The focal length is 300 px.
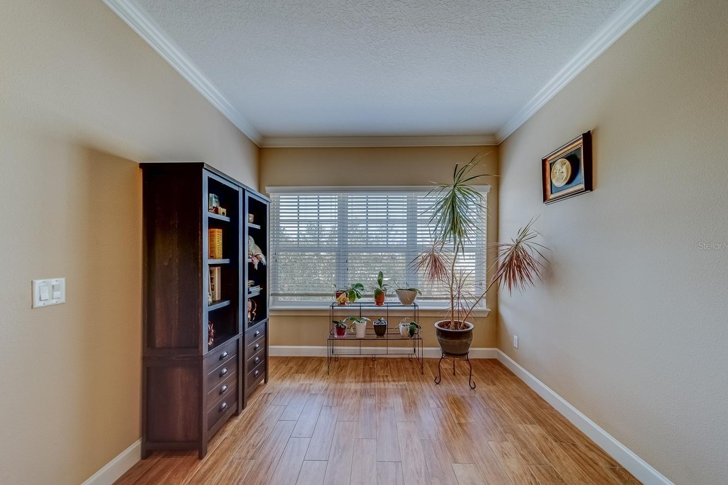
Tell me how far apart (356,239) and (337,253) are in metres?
0.28

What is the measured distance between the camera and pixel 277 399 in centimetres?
256

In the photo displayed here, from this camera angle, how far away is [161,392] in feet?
5.93

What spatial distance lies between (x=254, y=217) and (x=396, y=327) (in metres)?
2.04

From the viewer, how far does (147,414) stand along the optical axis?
1.80 meters

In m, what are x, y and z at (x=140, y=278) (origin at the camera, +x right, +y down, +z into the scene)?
(-1.33, 0.21, 1.79)

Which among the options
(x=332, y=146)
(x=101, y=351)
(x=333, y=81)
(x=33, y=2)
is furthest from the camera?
(x=332, y=146)

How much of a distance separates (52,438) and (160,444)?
0.62m

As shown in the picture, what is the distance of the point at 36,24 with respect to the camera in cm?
126

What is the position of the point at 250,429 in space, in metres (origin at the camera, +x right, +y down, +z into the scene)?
(-0.80, 1.32, 2.12)

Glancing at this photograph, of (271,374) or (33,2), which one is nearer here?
(33,2)

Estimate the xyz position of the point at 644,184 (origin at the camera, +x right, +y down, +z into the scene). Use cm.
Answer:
(151, -31, 167)

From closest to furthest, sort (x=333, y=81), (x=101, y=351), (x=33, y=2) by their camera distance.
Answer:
(x=33, y=2)
(x=101, y=351)
(x=333, y=81)

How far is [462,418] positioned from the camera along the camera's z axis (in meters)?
2.26

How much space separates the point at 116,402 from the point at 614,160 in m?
3.20

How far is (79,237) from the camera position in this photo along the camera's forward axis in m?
1.44

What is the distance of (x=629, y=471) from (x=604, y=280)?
3.50ft

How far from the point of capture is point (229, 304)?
2288mm

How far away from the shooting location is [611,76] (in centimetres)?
191

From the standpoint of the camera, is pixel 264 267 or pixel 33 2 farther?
pixel 264 267

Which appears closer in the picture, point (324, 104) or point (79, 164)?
point (79, 164)

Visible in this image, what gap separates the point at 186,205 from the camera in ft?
5.97

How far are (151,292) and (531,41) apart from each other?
2.89 metres
